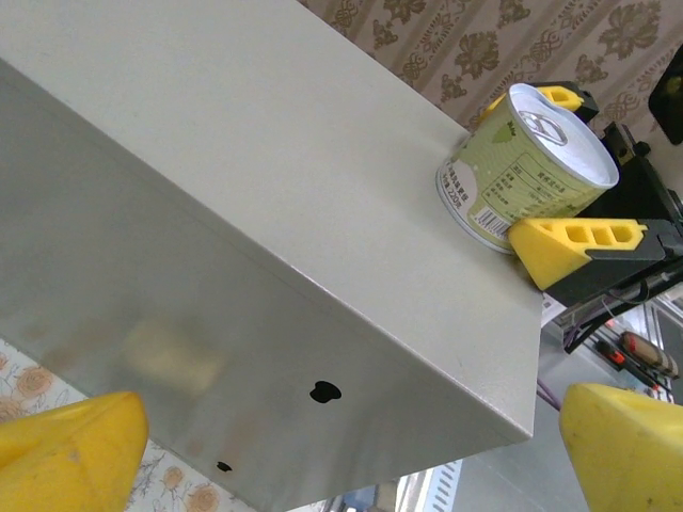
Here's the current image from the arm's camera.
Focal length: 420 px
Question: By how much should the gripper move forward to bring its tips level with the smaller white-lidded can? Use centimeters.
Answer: 13.3

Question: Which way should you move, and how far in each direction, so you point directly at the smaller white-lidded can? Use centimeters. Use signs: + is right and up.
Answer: [+8.9, +2.5]

